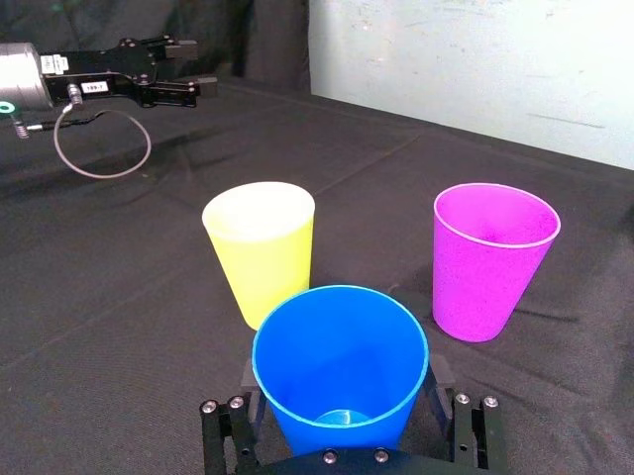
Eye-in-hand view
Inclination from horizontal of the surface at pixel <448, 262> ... 83°
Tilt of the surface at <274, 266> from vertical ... 10°
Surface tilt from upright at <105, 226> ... 90°
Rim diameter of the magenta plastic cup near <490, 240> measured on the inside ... 6.1 cm
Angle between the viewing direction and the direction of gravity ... 55°
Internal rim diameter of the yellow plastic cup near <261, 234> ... 5.9 cm
